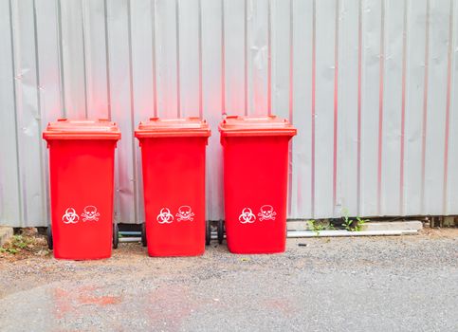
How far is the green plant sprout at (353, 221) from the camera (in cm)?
679.7
